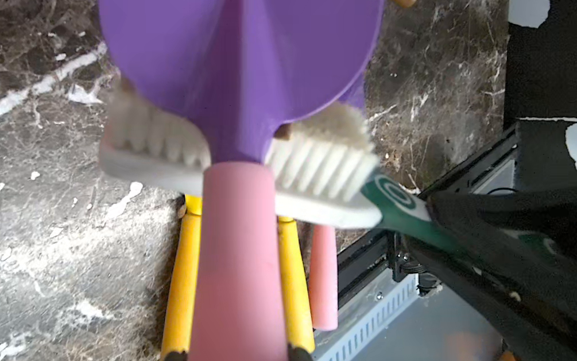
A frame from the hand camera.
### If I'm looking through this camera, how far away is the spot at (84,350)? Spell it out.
Twenty-three centimetres.

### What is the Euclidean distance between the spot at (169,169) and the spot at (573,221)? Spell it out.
Sixteen centimetres.

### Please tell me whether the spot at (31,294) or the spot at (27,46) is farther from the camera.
The spot at (31,294).

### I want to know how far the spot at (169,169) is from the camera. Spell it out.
Eleven centimetres.

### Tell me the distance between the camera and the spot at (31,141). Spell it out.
Nineteen centimetres.

